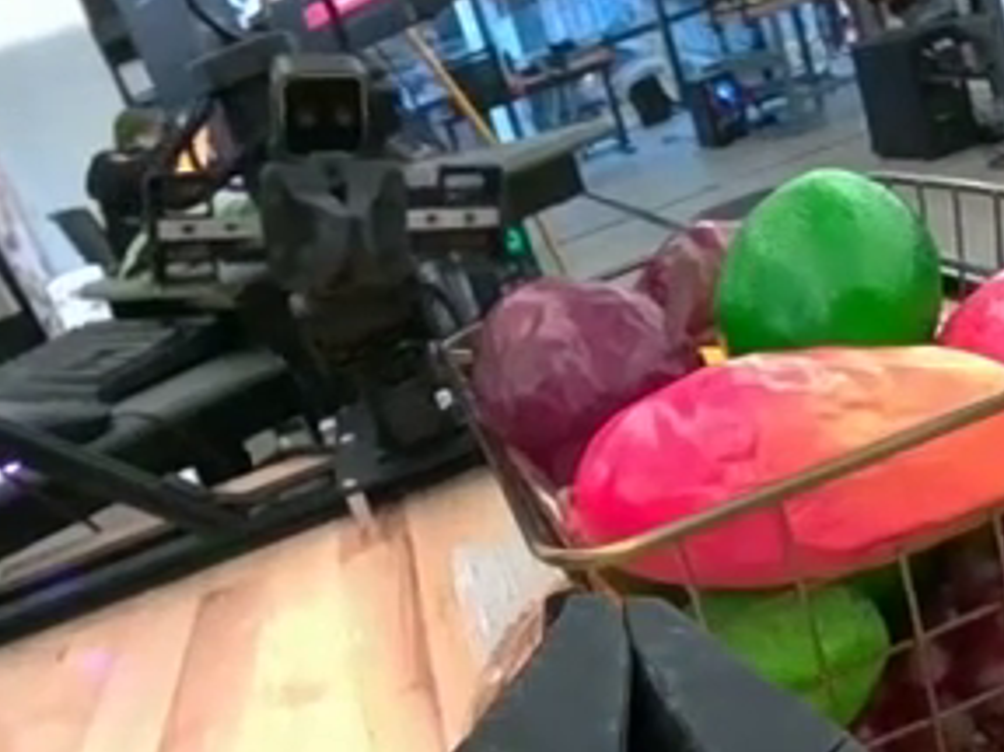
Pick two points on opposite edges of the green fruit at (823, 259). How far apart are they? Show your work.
True span ≈ 6.3 cm
Endpoints: (727, 264), (940, 255)
Span in pixels = sqrt((940 - 727)^2 + (264 - 255)^2) = 213 px
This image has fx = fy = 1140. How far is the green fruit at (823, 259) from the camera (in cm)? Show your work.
Depth = focal length * true span / span in pixels = 1140 * 6.3 / 213 = 33.7 cm
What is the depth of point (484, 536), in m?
0.650
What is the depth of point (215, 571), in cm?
74.7
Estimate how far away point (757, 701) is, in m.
0.081
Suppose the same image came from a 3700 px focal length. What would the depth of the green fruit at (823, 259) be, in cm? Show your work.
Depth = focal length * true span / span in pixels = 3700 * 6.3 / 213 = 109.4 cm
